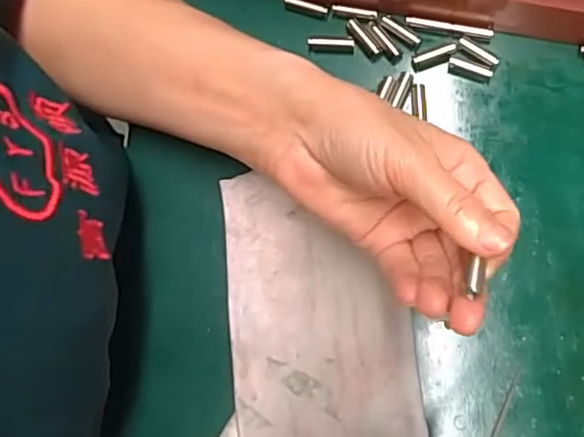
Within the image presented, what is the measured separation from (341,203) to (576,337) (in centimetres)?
13.8

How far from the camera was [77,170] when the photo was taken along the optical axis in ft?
0.779

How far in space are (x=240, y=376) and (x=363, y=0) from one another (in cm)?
20.2

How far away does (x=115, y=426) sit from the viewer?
312 millimetres

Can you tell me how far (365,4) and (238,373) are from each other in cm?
20.0

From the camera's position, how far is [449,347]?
284 millimetres

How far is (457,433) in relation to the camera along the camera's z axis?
0.279m

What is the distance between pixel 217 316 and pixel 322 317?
0.051 metres

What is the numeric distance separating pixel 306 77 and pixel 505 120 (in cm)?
12.1

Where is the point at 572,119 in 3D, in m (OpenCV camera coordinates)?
(0.152, -0.053, 0.289)

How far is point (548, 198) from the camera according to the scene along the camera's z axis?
0.285 metres

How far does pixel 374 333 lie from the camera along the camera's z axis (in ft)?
0.955

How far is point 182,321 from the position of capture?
0.311 meters

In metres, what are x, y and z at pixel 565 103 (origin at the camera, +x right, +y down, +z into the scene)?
(0.150, -0.062, 0.292)

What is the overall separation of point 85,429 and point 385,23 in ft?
0.740

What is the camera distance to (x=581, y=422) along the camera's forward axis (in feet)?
0.877

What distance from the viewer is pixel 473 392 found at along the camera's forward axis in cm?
28.0

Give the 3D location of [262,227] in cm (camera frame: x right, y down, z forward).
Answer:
(-1.2, 0.4, 30.7)
